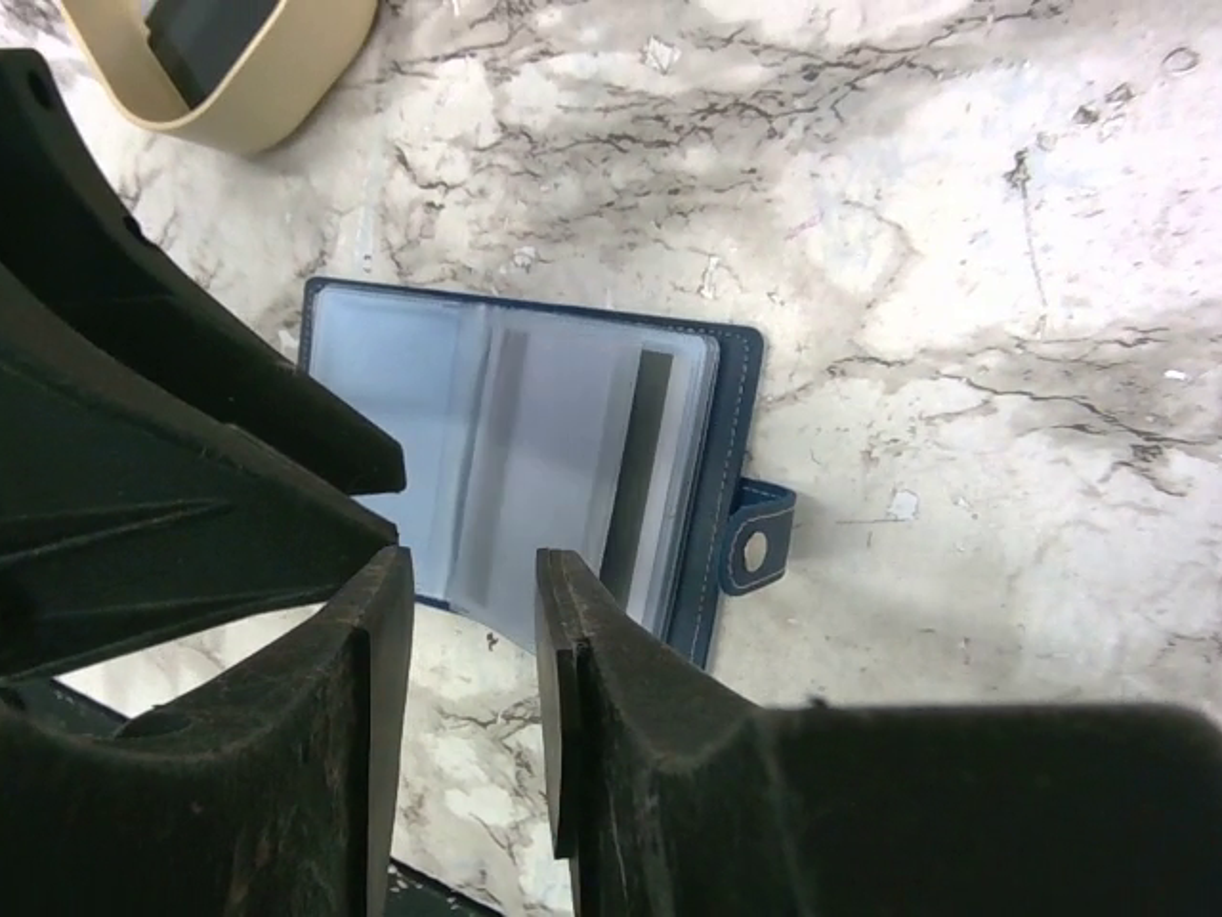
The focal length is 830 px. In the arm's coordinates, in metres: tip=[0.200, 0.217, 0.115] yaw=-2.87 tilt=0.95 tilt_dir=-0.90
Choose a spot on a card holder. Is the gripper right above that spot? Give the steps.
Card holder: pixel (560, 411)
Where the gripper would land: (642, 522)
Offset right in the picture ≈ -0.025 m
Offset up in the picture ≈ 0.031 m
Picture right, in the arm's axes = (cos(yaw), sin(yaw)) = (cos(-2.87), sin(-2.87)) = (-0.963, -0.268)
Picture up, in the arm's axes = (-sin(yaw), cos(yaw)) = (0.268, -0.963)
Move = offset right * picture right + offset up * picture up = -0.025 * (-0.963, -0.268) + 0.031 * (0.268, -0.963) = (0.032, -0.023) m
Goal = tip + move = (0.200, 0.217) + (0.032, -0.023) = (0.232, 0.194) m
Distance to move = sqrt(0.032^2 + (-0.023)^2) = 0.039 m
Lined up (within 0.02 m)? 0.039 >= 0.02, so no
